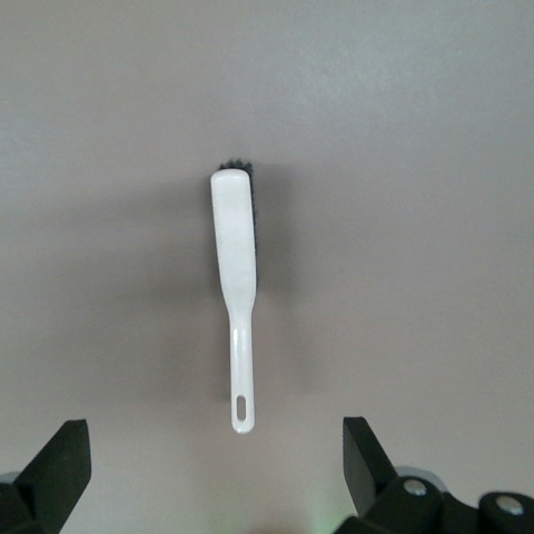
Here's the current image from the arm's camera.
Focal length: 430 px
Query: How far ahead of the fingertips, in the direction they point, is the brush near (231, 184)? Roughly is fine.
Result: 28 cm
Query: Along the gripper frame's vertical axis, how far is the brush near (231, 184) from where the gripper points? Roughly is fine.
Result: up by 11 cm
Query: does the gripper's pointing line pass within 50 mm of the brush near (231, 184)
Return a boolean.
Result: false
